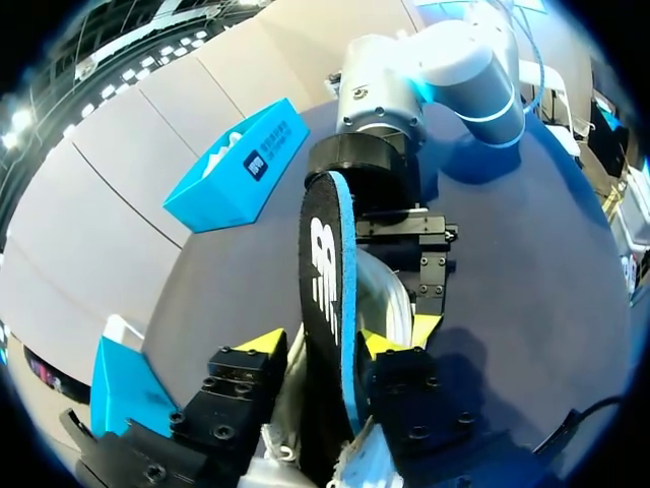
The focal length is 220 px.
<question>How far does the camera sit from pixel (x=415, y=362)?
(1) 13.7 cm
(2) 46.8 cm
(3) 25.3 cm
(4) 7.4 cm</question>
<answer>4</answer>
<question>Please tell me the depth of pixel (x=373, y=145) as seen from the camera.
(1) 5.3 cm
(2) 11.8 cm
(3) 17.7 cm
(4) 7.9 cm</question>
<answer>2</answer>
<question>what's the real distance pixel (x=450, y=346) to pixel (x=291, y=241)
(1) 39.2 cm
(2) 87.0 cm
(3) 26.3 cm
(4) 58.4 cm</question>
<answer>3</answer>
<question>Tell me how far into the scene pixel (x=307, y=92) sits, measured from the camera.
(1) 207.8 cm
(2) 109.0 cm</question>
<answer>1</answer>
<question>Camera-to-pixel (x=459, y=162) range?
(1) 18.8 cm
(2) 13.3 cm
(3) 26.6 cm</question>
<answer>3</answer>
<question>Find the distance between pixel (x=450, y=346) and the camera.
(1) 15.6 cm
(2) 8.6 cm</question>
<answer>1</answer>
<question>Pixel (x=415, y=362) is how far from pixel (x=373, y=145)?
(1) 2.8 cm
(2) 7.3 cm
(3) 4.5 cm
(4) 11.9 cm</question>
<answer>4</answer>
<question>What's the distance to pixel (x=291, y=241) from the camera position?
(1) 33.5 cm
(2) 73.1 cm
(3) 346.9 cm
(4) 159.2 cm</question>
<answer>1</answer>
